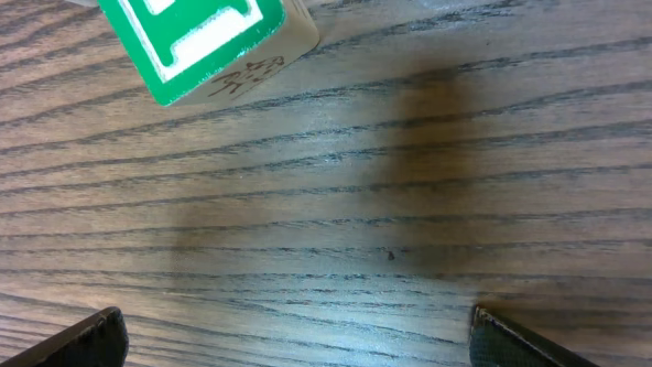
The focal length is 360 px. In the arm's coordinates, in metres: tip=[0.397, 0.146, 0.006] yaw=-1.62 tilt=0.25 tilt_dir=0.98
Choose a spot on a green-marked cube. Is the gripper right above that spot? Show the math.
Green-marked cube: at (206, 40)
Spot straight below the gripper: (306, 297)
Error right in the picture ≈ -0.012 m
Error up in the picture ≈ 0.069 m
Picture right, in the arm's axes = (cos(yaw), sin(yaw)) = (cos(-1.62), sin(-1.62)) = (-0.049, -0.999)
Picture up, in the arm's axes = (-sin(yaw), cos(yaw)) = (0.999, -0.049)
Move = error right * picture right + error up * picture up = -0.012 * (-0.049, -0.999) + 0.069 * (0.999, -0.049) = (0.070, 0.009) m
Target = tip + move = (0.397, 0.146) + (0.070, 0.009) = (0.467, 0.155) m
Distance to move = sqrt(0.070^2 + 0.009^2) = 0.071 m
Lined up (within 0.02 m)? 0.071 >= 0.02, so no
